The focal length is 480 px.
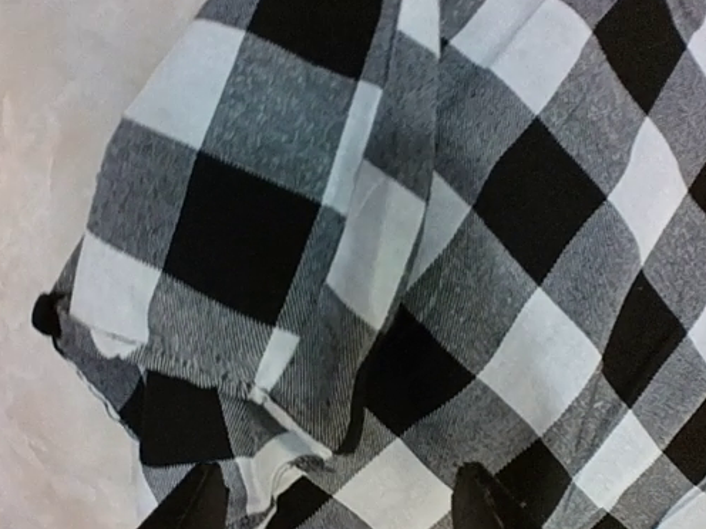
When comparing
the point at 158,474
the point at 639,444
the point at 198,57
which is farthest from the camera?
the point at 639,444

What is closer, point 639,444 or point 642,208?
point 642,208

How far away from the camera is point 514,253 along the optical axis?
0.159 m

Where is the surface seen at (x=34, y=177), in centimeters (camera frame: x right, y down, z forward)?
(-13.0, -3.4, 16.7)

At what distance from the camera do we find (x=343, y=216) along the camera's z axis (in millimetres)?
145

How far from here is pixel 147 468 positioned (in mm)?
161

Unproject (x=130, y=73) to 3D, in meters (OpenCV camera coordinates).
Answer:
(-0.084, -0.072, 0.160)

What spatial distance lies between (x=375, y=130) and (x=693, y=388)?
182 mm

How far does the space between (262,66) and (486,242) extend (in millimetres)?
92

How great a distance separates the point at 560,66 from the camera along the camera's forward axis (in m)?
0.144

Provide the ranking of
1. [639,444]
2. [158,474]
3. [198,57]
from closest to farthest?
[198,57]
[158,474]
[639,444]

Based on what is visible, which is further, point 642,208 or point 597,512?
point 597,512

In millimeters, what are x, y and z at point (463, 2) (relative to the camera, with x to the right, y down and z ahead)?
(39, -89, 147)

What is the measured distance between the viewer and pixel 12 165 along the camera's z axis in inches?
6.53

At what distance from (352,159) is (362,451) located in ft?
0.357

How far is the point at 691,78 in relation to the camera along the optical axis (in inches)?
6.00

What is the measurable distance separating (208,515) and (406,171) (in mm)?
106

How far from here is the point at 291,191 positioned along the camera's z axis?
0.145 m

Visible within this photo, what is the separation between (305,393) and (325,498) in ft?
0.214

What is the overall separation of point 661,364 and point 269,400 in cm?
16.1

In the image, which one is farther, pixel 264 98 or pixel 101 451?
pixel 101 451

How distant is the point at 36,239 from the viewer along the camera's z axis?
0.171 meters

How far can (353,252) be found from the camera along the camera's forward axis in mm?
145
